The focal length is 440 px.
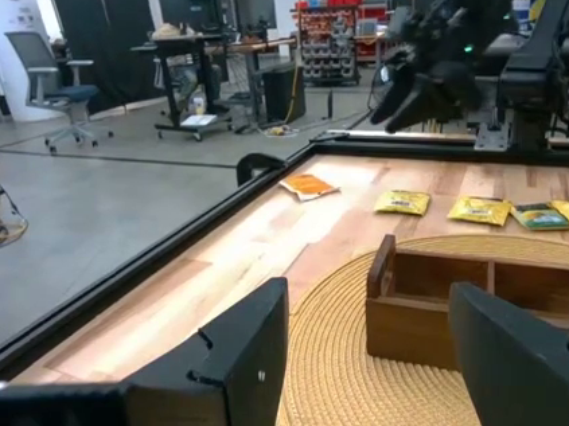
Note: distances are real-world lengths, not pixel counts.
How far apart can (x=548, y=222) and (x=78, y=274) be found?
6.804 ft

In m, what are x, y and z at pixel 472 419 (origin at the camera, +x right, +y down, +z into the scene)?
(0.110, 0.121, 0.239)

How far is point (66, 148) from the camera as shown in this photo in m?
4.203

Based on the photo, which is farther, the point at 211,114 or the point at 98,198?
the point at 211,114

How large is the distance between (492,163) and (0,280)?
2.249 m

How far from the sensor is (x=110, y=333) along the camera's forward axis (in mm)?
381

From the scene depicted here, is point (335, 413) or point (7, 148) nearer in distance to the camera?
point (335, 413)

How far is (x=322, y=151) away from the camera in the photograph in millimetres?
790

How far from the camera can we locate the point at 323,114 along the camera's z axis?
4.366 meters

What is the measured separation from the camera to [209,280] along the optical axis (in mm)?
439

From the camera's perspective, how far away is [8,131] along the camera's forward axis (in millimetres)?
4785

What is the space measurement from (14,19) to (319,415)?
5191 millimetres

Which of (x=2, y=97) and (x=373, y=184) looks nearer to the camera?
(x=373, y=184)

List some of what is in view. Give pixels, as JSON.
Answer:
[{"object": "box", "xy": [510, 294]}]

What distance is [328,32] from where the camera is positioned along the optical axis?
14.898ft

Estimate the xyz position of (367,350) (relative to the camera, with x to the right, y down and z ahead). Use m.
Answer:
(0.061, 0.100, 0.311)

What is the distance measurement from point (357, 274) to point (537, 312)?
0.159m

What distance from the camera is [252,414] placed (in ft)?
0.237
